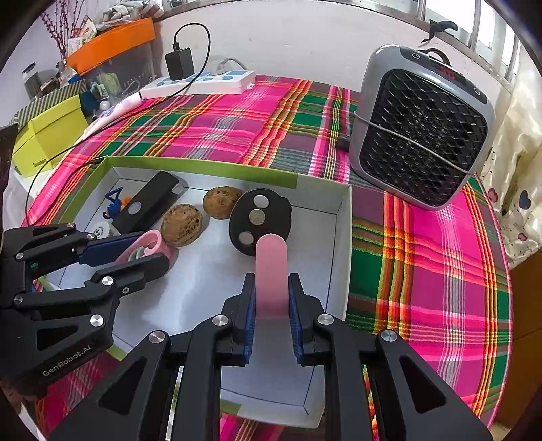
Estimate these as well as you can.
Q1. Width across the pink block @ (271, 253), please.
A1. roughly 1.7 centimetres

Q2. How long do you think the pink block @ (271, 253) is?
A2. roughly 4.7 centimetres

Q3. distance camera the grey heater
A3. roughly 11.1 centimetres

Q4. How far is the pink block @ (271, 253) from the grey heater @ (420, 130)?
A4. roughly 13.9 centimetres

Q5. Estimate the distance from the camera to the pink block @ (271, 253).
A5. roughly 11.4 centimetres

